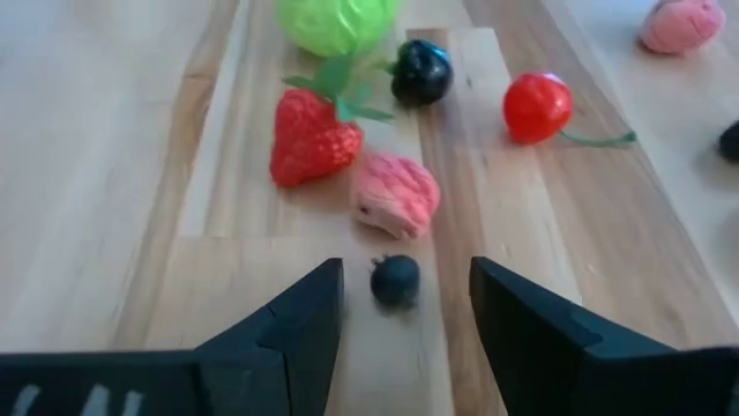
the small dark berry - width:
1.5 centimetres.
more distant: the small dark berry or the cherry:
The cherry.
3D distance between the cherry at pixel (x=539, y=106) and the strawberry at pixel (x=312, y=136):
8.1 centimetres.
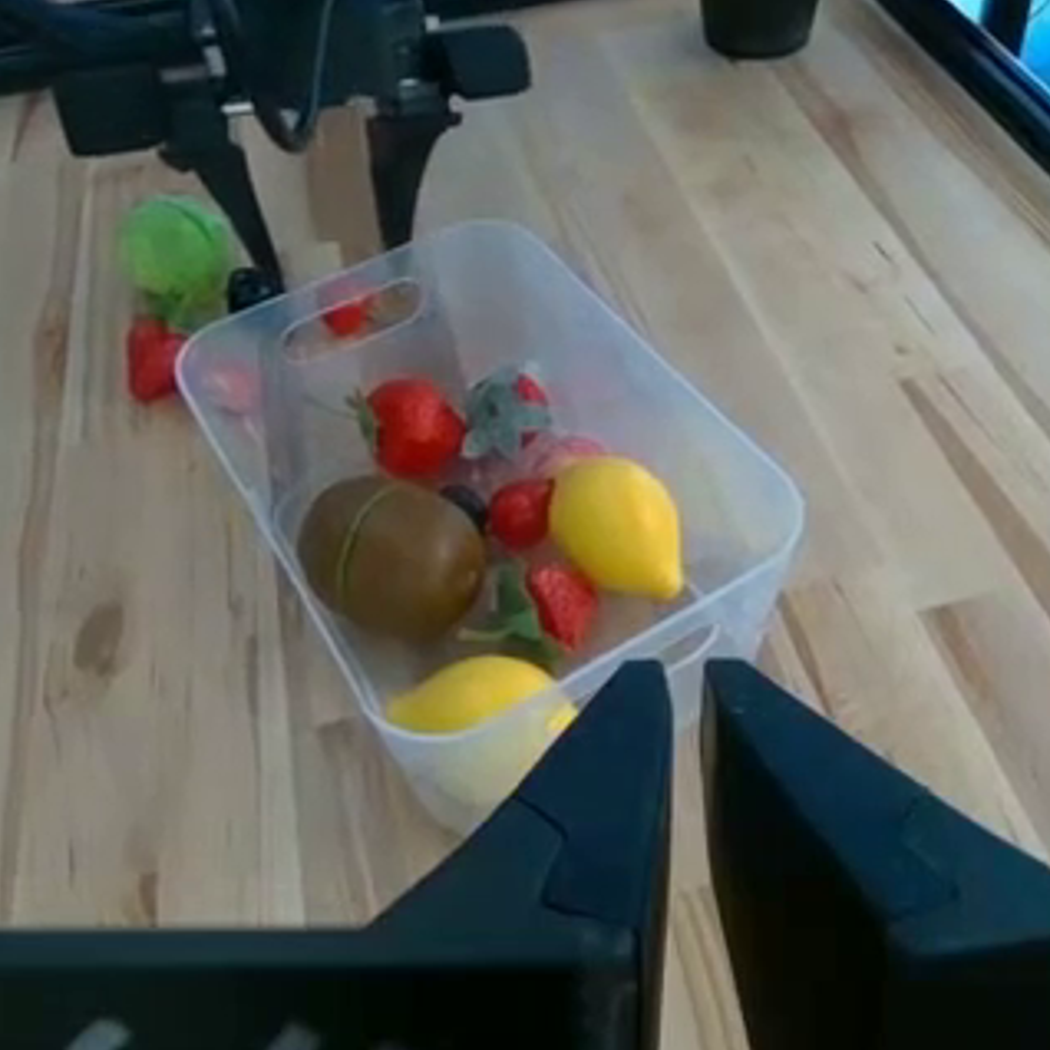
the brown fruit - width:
6.8 centimetres.
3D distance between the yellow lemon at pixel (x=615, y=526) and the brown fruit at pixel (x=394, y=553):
7.7 centimetres.
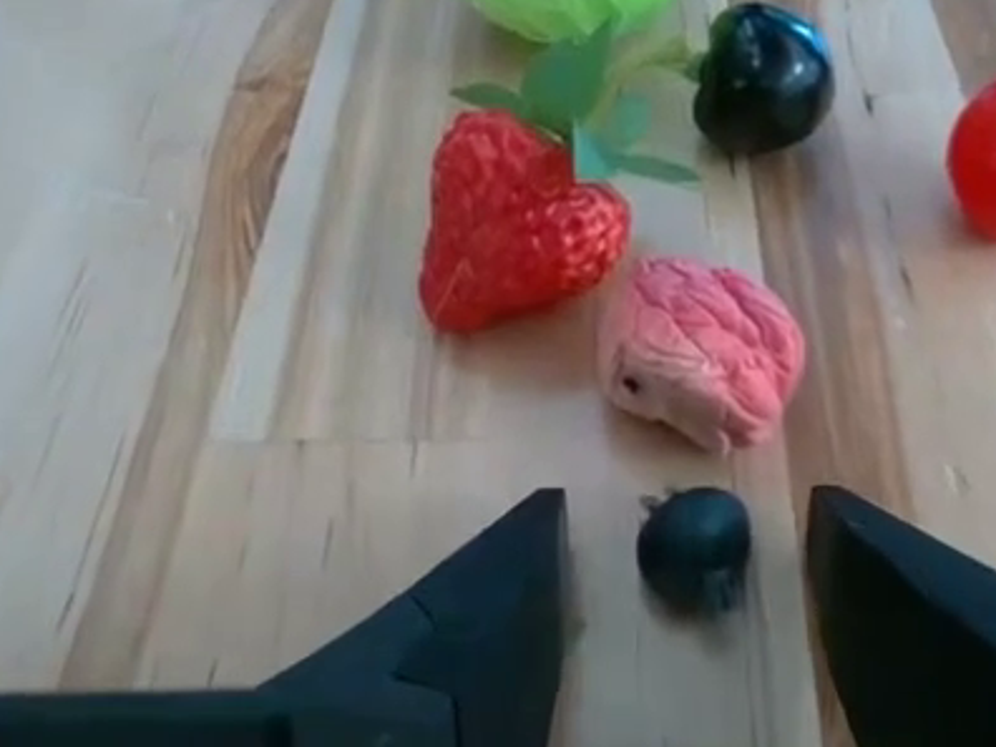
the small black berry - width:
1.4 centimetres.
